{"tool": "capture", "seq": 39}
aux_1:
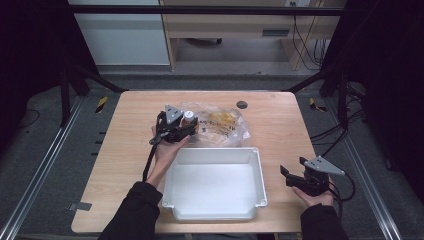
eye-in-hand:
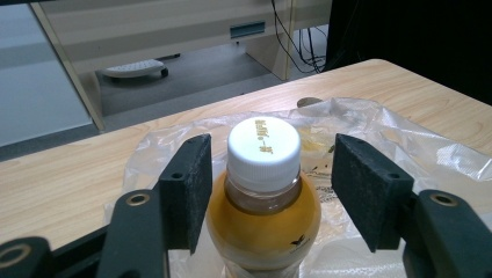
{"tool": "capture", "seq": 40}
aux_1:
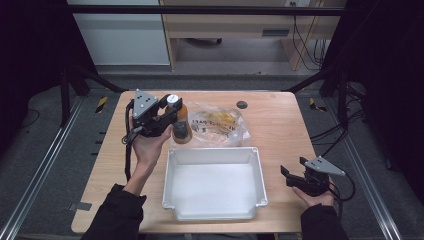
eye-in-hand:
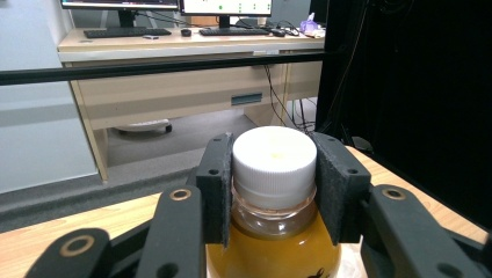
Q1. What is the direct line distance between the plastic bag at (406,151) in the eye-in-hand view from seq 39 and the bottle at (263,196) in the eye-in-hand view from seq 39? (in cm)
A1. roughly 20.7 cm

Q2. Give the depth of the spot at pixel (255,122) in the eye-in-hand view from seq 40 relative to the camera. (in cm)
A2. roughly 214.2 cm

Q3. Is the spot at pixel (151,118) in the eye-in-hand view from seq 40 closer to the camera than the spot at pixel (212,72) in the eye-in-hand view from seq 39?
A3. yes

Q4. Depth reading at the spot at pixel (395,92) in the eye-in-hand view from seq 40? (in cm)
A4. roughly 142.2 cm

